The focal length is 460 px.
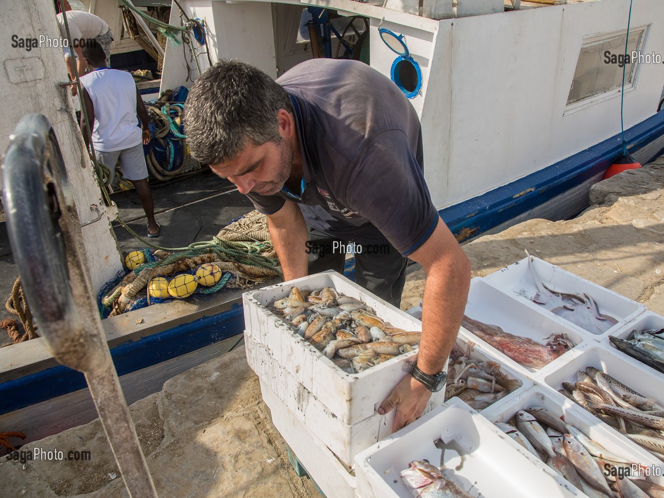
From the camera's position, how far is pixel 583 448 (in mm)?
1945

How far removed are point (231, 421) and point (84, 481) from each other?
2.65 ft

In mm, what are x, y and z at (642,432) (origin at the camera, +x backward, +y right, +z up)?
(-2143, 1467, -865)

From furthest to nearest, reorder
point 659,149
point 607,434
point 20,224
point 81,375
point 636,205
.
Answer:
point 659,149 → point 636,205 → point 81,375 → point 607,434 → point 20,224

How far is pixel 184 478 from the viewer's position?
2442mm

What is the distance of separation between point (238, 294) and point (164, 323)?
57 cm

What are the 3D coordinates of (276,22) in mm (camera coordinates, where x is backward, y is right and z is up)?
(-6411, -765, 3119)

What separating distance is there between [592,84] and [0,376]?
21.2ft

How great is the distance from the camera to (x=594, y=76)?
5.52 meters

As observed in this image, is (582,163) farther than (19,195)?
Yes

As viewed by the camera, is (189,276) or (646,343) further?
(189,276)

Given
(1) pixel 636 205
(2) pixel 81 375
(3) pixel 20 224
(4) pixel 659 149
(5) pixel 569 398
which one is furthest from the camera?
(4) pixel 659 149

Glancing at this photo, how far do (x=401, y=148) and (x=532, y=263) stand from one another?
6.57 ft

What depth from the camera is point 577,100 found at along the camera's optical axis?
5430 millimetres

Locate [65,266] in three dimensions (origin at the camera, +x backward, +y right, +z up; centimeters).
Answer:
(-91, -51, -3)

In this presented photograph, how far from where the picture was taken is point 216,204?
5477 millimetres

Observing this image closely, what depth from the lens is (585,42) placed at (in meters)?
4.92

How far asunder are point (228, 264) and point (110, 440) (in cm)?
262

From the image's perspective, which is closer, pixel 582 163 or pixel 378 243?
pixel 378 243

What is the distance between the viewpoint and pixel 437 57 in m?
3.62

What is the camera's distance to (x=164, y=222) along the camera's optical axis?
5.18m

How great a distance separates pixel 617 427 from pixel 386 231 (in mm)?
1544

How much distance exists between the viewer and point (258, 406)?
289 cm
